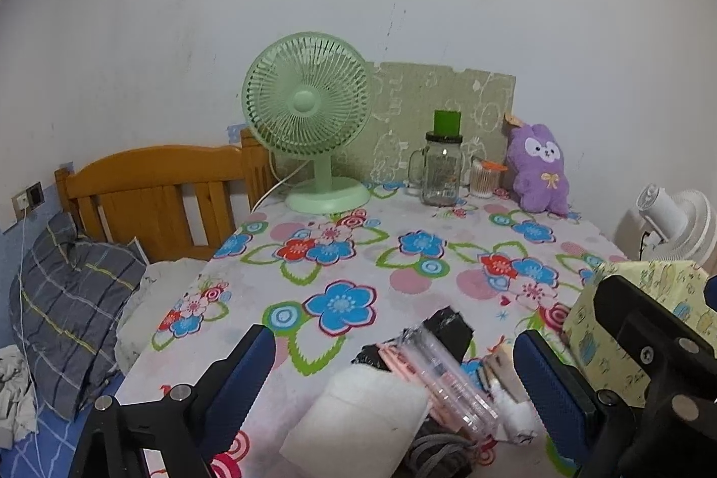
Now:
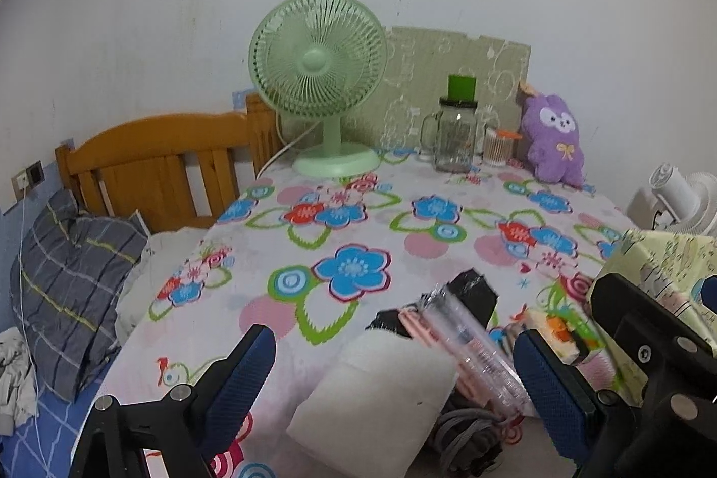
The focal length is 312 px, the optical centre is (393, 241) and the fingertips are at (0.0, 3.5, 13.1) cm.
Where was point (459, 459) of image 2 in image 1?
out of view
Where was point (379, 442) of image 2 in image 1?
[359, 462]
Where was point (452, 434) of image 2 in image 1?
[425, 456]
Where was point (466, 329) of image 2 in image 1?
[440, 363]
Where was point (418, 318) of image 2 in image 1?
[397, 353]
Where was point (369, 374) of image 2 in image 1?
[350, 404]
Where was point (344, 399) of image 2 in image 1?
[329, 425]
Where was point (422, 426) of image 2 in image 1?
[397, 449]
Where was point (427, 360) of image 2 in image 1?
[403, 392]
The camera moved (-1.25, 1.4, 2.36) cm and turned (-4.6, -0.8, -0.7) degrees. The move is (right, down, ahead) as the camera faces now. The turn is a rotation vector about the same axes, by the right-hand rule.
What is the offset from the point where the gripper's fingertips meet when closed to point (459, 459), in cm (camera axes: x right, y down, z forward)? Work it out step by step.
Same point in image 1: out of view, so can't triangulate
Estimated depth: about 14.0 cm
Right of the camera: about 3.7 cm
Down from the camera: about 12.1 cm
Offset = (right, down, depth) - fingertips = (3.7, 12.1, 14.0) - (0.0, 3.5, 13.1) = (3.7, 8.6, 0.9) cm
Between the fingers? no
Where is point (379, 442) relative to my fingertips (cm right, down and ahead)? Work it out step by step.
Same point in image 1: (359, 462)
Lens distortion: too large to triangulate
Estimated depth: about 13.7 cm
Right of the camera: about -0.7 cm
Down from the camera: about 10.3 cm
Offset = (right, down, depth) - fingertips = (-0.7, 10.3, 13.7) - (0.0, 3.5, 13.1) = (-0.7, 6.8, 0.6) cm
Between the fingers? no
